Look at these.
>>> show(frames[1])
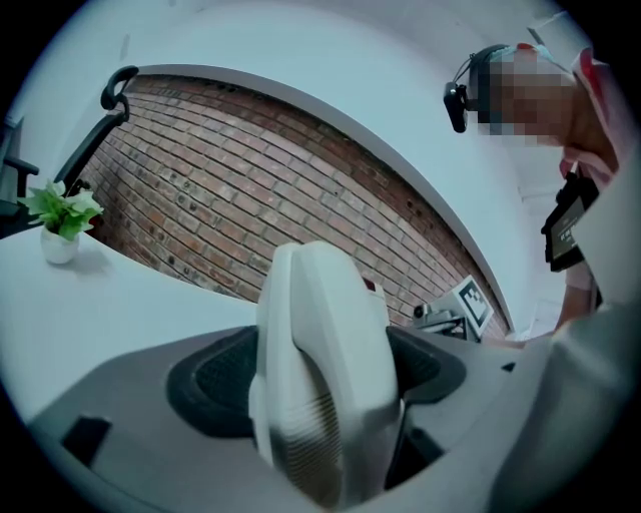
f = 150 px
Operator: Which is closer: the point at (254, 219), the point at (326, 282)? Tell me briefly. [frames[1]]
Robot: I'd say the point at (326, 282).
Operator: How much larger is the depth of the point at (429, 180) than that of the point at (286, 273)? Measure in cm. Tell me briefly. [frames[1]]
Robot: It's 44 centimetres farther away.
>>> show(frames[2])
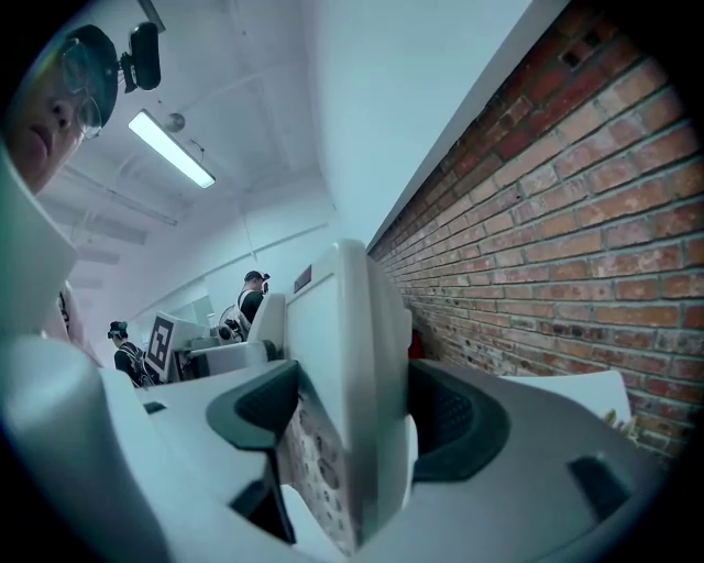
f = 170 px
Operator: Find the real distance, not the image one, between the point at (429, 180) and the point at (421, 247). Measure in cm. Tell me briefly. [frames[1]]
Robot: Just about 33 centimetres.
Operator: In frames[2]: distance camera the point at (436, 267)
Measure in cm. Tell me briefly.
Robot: 85 centimetres.
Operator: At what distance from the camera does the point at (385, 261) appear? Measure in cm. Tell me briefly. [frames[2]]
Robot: Looks like 165 centimetres.
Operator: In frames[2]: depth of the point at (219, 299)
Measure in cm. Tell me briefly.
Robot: Around 218 centimetres.
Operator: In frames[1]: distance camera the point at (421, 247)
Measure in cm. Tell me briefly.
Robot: Depth: 70 centimetres.
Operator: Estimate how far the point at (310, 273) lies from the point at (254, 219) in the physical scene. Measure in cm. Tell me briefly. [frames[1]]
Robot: Estimated: 54 centimetres.
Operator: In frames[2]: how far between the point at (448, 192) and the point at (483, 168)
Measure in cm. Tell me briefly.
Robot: Straight line: 19 centimetres.
